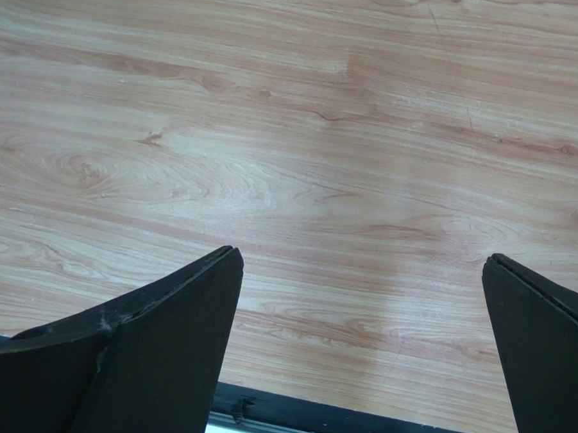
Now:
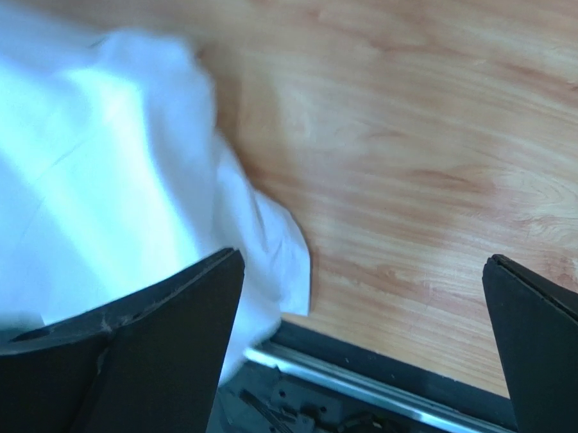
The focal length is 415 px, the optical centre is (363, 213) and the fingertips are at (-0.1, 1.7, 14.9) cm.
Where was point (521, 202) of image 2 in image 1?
[471, 244]
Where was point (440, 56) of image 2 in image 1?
[382, 122]
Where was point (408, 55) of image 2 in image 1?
[355, 123]
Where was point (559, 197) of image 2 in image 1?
[503, 236]
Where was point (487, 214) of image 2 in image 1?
[442, 259]
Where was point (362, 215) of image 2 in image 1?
[326, 273]
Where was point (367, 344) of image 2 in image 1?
[343, 402]
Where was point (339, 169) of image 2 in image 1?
[300, 231]
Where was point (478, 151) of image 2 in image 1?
[426, 202]
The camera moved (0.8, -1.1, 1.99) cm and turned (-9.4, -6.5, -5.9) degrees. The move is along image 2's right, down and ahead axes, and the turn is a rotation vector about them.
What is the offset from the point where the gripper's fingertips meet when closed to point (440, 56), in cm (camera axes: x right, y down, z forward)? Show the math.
In image 1: (382, 122)
Lens distortion: small
Corrected for the turn = (382, 122) rotated by (9.4, 6.5, 5.9) degrees = (445, 51)
Shift in x = 445 - 440 = 5 px, too small to triangulate
Depth ≈ 31.7 cm
Right of the camera = (x - centre x) × depth / focal length = (440 - 363) × 31.7 / 415 = 5.9 cm
Down from the camera = (y - centre y) × depth / focal length = (56 - 213) × 31.7 / 415 = -12.0 cm
Offset = (right, down, depth) - fingertips = (5.9, -12.0, 31.7) - (-0.1, 1.7, 14.9) = (6.0, -13.7, 16.8) cm
Would the fingertips close on that exact spot? no
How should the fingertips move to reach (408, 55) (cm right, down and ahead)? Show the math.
In image 1: (355, 123)
Lens distortion: small
Corrected for the turn = (355, 123) rotated by (9.4, 6.5, 5.9) degrees = (417, 50)
Shift in x = 417 - 408 = 9 px, too small to triangulate
Depth ≈ 32.1 cm
Right of the camera = (x - centre x) × depth / focal length = (408 - 363) × 32.1 / 415 = 3.5 cm
Down from the camera = (y - centre y) × depth / focal length = (55 - 213) × 32.1 / 415 = -12.2 cm
Offset = (right, down, depth) - fingertips = (3.5, -12.2, 32.1) - (-0.1, 1.7, 14.9) = (3.6, -13.9, 17.2) cm
Would the fingertips close on that exact spot? no
